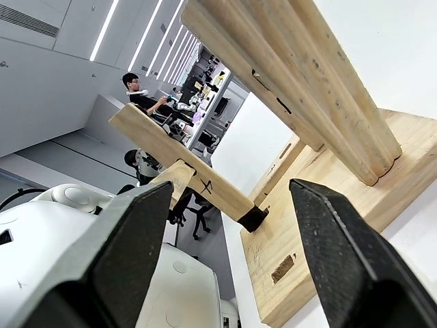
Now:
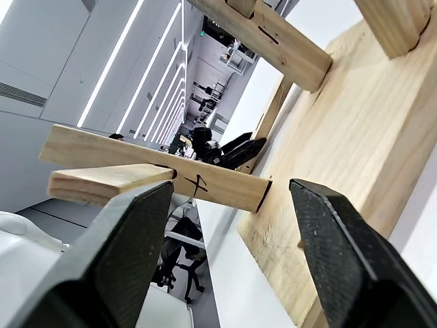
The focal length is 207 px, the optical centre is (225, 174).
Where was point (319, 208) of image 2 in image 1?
on the gripper
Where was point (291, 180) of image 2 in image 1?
on the gripper
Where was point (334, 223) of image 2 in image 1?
on the gripper
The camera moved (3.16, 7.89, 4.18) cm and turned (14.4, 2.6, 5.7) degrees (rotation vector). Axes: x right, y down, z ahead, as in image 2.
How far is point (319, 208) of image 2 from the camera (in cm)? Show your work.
Match in image 1: it moves with the camera, so can't triangulate
Depth by eye ≈ 7.2 cm
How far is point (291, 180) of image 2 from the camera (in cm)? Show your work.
Match in image 1: it moves with the camera, so can't triangulate
Depth by eye ≈ 10.7 cm
